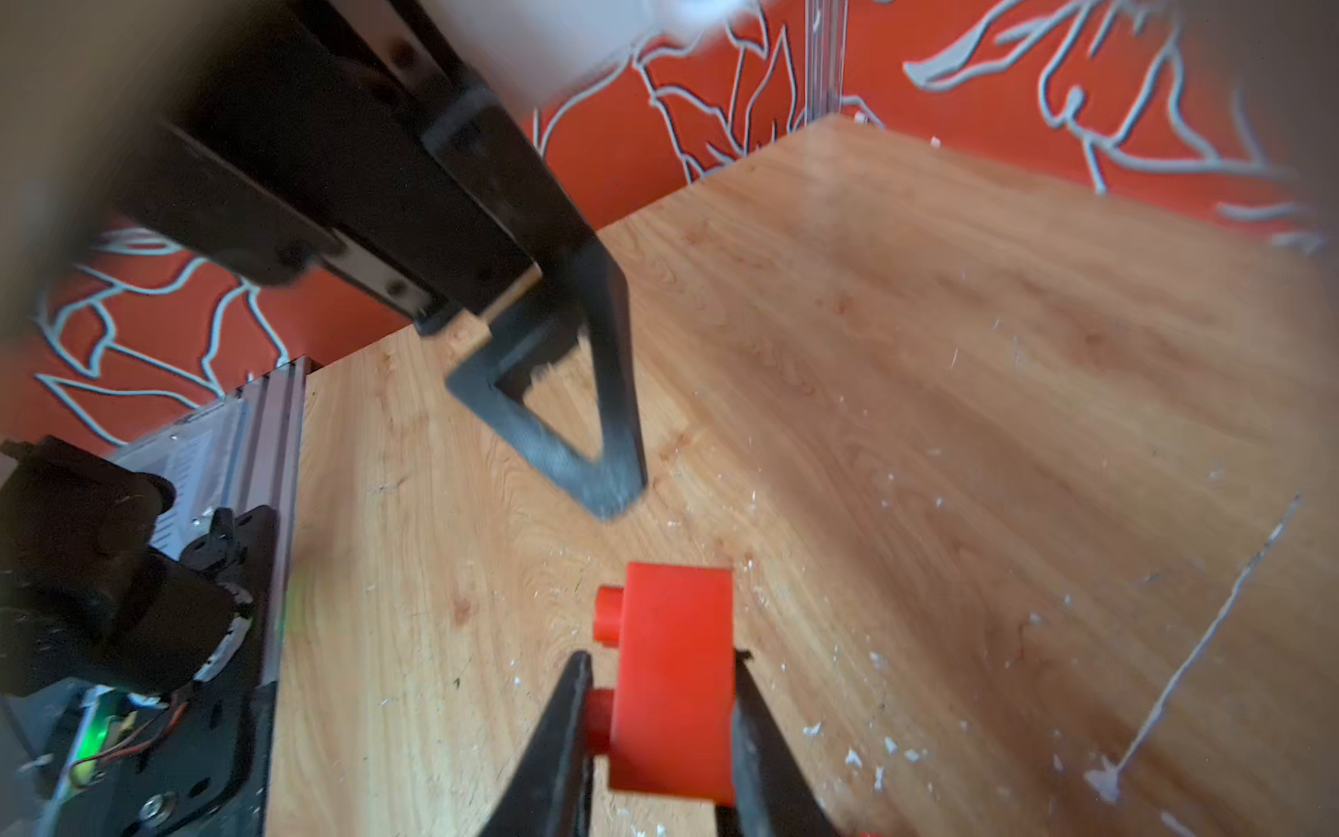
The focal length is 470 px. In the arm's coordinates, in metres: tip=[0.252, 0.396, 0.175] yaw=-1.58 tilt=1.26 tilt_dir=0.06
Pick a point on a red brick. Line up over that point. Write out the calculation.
Red brick: pixel (674, 681)
Spot straight below the gripper: (658, 675)
Error right in the picture ≈ 0.005 m
Error up in the picture ≈ -0.006 m
Picture right, in the arm's axes = (cos(yaw), sin(yaw)) = (cos(-1.58), sin(-1.58)) = (-0.009, -1.000)
Picture up, in the arm's axes = (-sin(yaw), cos(yaw)) = (1.000, -0.009)
Move = error right · picture right + error up · picture up = 0.005 · (-0.009, -1.000) + (-0.006) · (1.000, -0.009) = (-0.006, -0.005) m
Goal = tip + move = (0.252, 0.396) + (-0.006, -0.005) = (0.246, 0.391) m
Length of the move = √((-0.006)² + (-0.005)²) = 0.008 m
Lined up before moving (within 0.02 m)? 0.008 < 0.02, so yes
